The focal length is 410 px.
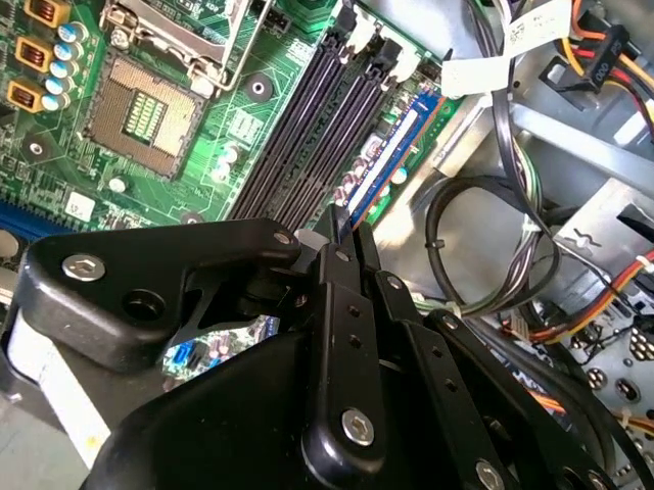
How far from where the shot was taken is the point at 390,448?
6.9cm

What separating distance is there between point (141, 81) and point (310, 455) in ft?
0.544

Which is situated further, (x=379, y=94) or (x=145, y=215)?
(x=145, y=215)

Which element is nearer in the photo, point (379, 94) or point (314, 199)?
point (379, 94)

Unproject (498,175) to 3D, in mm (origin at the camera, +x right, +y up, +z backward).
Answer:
(90, 36, -210)

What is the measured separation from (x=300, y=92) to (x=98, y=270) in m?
0.126

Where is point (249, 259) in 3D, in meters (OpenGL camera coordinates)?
(-0.018, -0.004, -0.096)

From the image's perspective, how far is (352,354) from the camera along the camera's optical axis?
0.254 ft

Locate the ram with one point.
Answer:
(398,150)

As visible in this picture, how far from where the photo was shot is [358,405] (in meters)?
0.066

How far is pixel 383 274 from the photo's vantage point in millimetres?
130

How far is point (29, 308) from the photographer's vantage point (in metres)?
0.066

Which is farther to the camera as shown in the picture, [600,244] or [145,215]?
[145,215]

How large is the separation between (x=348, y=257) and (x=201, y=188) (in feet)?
0.340

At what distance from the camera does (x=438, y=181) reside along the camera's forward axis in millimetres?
206

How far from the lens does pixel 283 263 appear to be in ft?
0.343

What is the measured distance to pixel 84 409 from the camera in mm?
61

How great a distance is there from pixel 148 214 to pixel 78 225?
0.121ft
